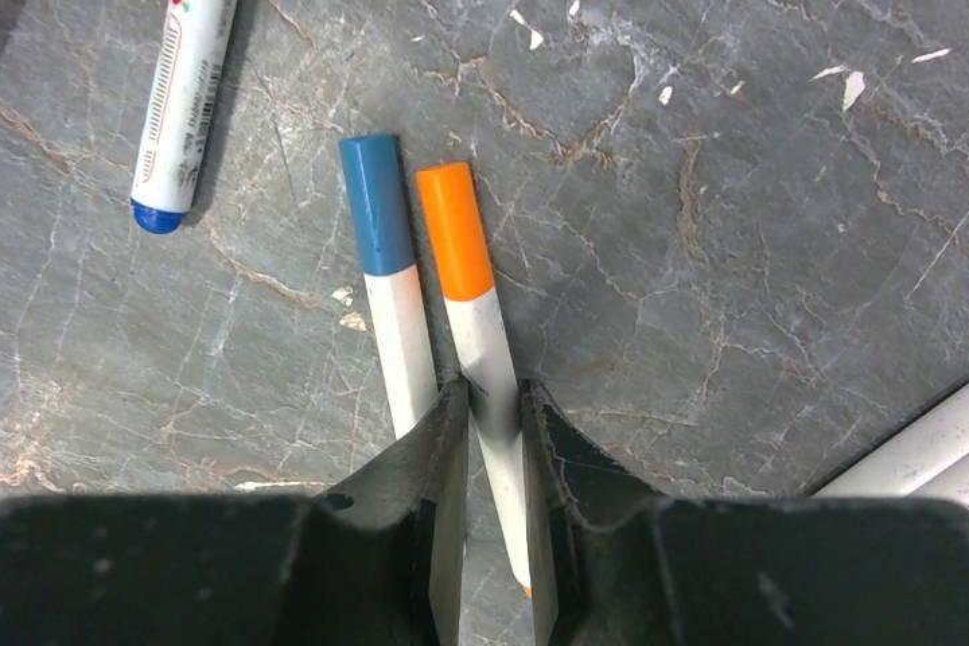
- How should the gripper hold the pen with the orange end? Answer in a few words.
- Gently, across the white barrel
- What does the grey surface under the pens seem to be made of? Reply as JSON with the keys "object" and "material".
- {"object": "grey surface", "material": "stone or a stone-look finish"}
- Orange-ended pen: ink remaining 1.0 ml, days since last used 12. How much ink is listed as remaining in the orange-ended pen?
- The orange-ended pen is listed as having 1.0 ml of ink remaining.
- Is the gap between the fingertips and the orange-capped pen at (455,229) smaller than 0.02 m? Yes or no?
- no
- Tell me how far the end effector's fingertips are from the blue-capped pen at (377,202). No need to be exact.
- 0.06 m
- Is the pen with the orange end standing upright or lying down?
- It is lying down on the surface.
